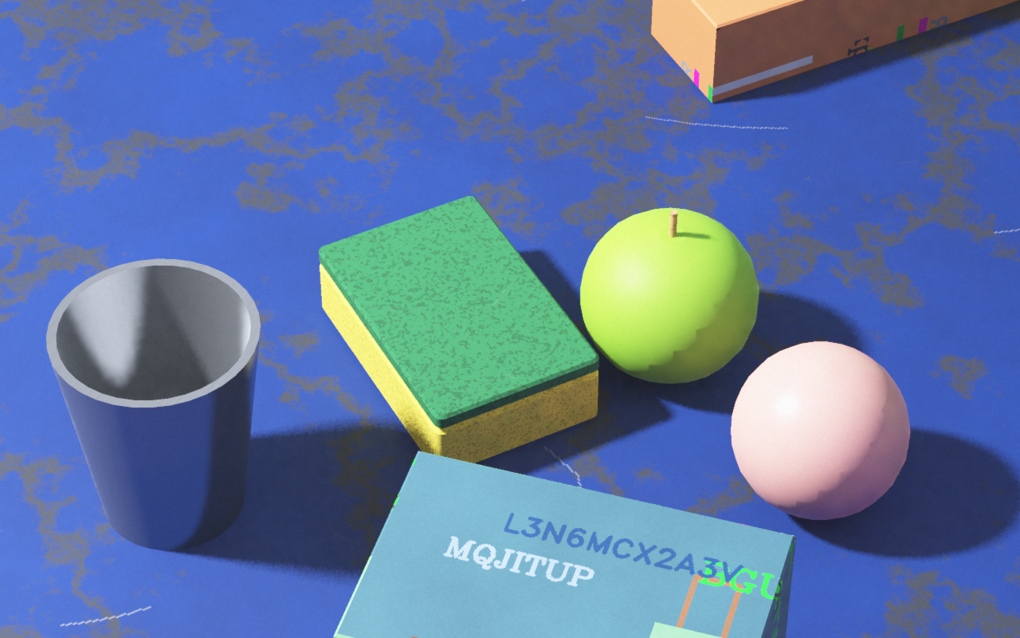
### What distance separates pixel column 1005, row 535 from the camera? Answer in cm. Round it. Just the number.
90

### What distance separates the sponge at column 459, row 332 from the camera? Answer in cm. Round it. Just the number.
92

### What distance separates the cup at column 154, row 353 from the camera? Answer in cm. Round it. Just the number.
90

